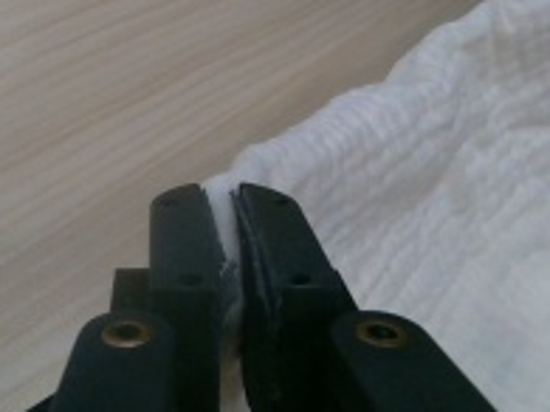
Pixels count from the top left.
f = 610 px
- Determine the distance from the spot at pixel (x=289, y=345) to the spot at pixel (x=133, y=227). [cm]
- ~12cm
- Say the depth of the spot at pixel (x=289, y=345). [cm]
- ~8cm
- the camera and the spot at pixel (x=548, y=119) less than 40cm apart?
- yes
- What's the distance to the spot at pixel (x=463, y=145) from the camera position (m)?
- ~0.22m
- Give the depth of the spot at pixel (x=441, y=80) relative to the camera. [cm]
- ~20cm
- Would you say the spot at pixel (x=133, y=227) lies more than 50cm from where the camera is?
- no
